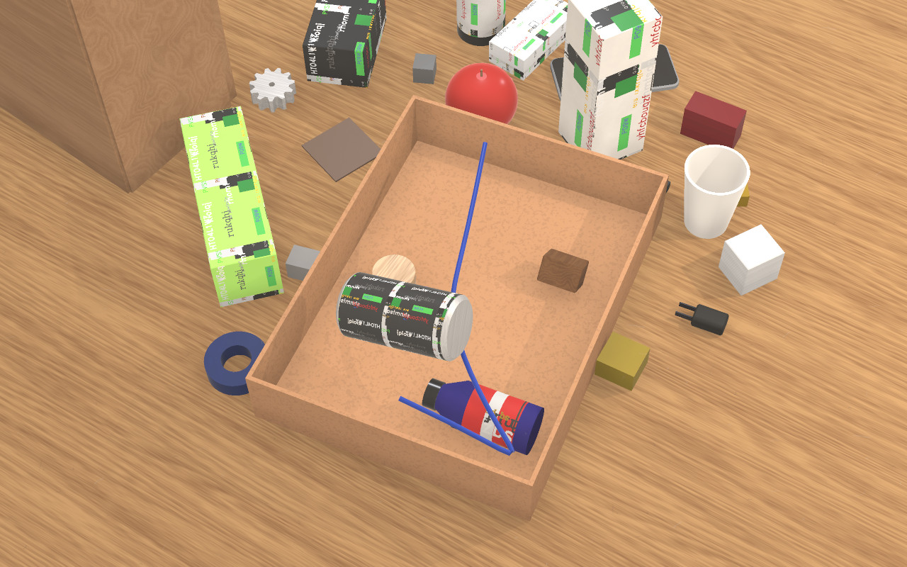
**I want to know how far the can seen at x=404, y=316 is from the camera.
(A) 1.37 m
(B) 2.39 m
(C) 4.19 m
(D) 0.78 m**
A

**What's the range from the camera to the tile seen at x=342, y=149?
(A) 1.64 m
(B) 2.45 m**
A

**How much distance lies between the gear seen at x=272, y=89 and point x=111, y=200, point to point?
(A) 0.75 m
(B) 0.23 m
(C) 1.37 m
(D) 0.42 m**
B

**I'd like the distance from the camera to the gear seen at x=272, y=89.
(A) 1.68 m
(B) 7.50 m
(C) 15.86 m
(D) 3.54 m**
A

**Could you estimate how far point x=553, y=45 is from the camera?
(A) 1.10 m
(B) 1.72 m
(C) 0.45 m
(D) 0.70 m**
B

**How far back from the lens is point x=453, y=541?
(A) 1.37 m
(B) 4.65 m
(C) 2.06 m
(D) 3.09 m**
A

